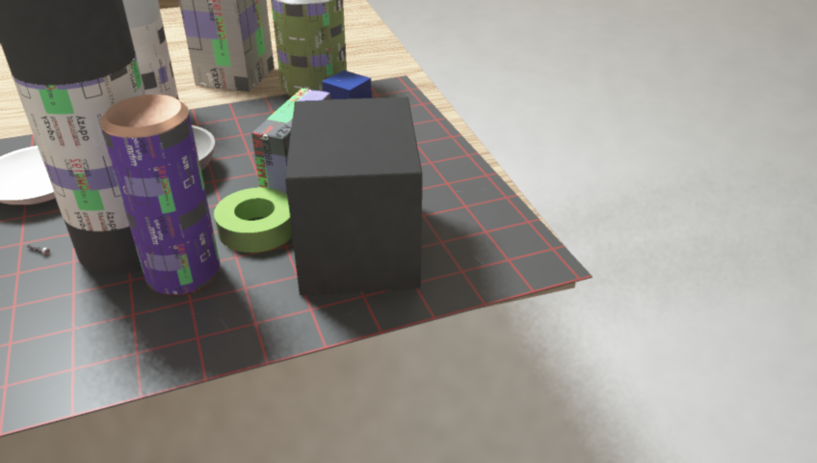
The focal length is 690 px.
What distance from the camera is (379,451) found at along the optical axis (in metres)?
1.159

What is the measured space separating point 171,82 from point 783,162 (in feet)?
5.860

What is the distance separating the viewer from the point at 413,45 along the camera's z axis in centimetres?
261.5

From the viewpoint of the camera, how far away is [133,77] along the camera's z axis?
0.453 m

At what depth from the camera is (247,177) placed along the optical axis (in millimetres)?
618

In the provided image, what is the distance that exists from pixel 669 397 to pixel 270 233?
97.7 centimetres

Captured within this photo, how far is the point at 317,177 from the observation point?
435 mm

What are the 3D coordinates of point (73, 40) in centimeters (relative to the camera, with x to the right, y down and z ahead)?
(-19.9, -11.3, 40.9)

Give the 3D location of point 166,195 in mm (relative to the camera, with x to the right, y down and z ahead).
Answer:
(-154, -23, 438)

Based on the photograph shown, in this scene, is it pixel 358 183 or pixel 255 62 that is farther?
pixel 255 62

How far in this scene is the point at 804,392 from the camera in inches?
49.80

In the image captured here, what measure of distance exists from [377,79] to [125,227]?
385 millimetres

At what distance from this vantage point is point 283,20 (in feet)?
2.277

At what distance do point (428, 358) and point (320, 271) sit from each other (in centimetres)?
88.3

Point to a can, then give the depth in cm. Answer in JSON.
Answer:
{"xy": [163, 192], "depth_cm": 43.6}

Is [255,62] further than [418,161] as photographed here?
Yes

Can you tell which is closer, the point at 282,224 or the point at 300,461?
the point at 282,224

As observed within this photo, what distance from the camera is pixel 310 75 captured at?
2.368ft
